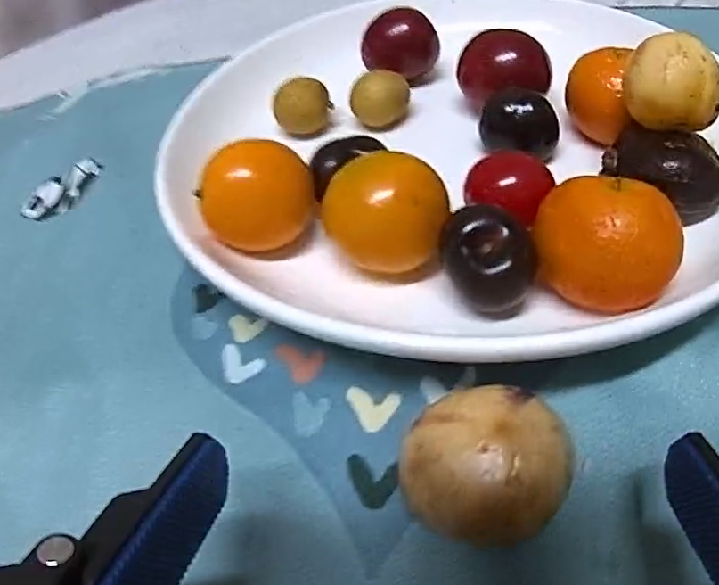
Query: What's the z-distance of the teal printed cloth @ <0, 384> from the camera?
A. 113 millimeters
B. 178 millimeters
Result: B
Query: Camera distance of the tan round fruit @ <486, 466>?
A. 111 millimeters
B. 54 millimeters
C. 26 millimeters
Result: A
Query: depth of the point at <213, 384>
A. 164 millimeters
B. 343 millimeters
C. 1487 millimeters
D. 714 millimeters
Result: A
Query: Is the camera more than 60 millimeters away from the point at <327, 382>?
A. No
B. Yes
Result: B
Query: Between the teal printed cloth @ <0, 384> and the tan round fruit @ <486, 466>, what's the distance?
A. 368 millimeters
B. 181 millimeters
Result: B
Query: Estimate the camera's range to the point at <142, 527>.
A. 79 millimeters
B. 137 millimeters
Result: A
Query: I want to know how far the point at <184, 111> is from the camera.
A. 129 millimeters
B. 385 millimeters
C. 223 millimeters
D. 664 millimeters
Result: C
